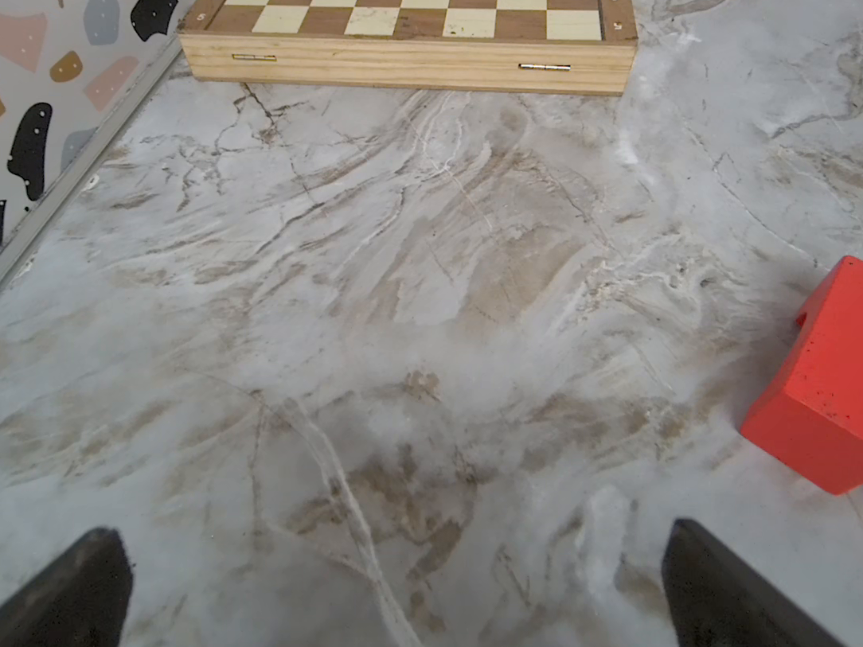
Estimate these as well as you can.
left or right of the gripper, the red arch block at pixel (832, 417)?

The lateral correction needed for the red arch block at pixel (832, 417) is to the right.

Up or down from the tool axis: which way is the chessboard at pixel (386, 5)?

In gripper coordinates, pointing straight at the chessboard at pixel (386, 5) requires the gripper to move up.

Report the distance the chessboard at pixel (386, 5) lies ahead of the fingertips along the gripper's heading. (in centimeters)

Along where the gripper points, the separation between its tips and the chessboard at pixel (386, 5) is 25.2 cm.

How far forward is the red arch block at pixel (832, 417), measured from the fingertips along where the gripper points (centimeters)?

Measured along the approach axis, the fingertips are short of the red arch block at pixel (832, 417) by 4.6 cm.

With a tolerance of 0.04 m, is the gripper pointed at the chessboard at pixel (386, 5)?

no

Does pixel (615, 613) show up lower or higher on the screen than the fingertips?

In the picture, pixel (615, 613) appears lower than the fingertips.

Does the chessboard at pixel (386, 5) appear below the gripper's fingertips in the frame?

No.

